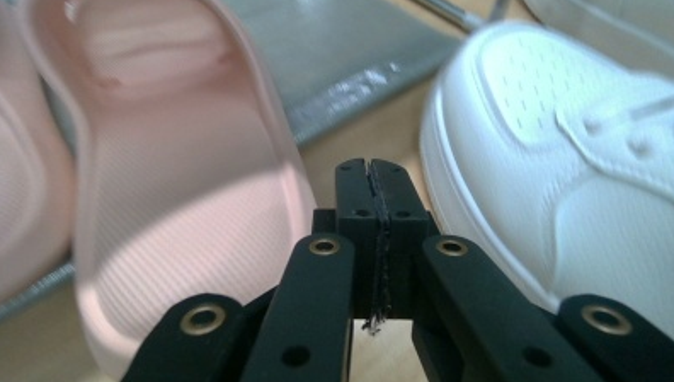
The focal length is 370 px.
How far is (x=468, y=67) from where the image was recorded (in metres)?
0.170

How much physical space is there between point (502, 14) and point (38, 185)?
1.062ft

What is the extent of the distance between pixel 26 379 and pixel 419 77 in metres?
0.245

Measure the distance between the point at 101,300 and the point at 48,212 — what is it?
0.183 ft

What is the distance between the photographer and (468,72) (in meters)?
0.169

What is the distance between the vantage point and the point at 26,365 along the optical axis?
0.464ft

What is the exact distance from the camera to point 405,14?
0.287 metres

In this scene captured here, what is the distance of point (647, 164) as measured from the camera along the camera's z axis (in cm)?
11.0

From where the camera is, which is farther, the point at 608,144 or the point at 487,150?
the point at 487,150

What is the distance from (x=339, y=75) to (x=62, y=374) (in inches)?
8.08

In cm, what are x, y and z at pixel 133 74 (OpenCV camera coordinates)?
(-10.4, -5.9, 19.0)

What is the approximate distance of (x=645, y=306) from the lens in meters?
0.105

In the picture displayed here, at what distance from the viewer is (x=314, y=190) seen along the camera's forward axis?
0.629 feet

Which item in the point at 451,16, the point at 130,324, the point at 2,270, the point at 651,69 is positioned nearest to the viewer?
the point at 130,324

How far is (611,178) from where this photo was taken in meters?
0.116

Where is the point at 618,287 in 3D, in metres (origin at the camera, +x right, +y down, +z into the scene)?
(0.086, 0.030, 0.110)

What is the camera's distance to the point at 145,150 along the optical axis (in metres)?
0.160

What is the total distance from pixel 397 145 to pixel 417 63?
0.240 feet

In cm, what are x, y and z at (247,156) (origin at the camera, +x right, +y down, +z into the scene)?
(-3.8, -1.5, 15.9)

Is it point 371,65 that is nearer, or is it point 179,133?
point 179,133

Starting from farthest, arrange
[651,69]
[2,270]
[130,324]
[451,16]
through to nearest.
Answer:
[451,16], [651,69], [2,270], [130,324]

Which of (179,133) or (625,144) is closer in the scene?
(625,144)

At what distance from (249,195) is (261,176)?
1.1 cm
